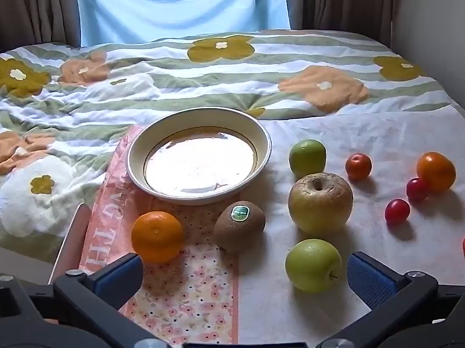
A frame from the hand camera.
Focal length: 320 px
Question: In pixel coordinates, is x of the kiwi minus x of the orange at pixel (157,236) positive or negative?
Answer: Positive.

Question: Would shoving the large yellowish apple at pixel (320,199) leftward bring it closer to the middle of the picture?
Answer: Yes.

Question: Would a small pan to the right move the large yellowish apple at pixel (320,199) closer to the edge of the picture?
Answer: No.

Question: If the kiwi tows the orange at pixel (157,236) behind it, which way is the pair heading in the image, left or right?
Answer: Right.

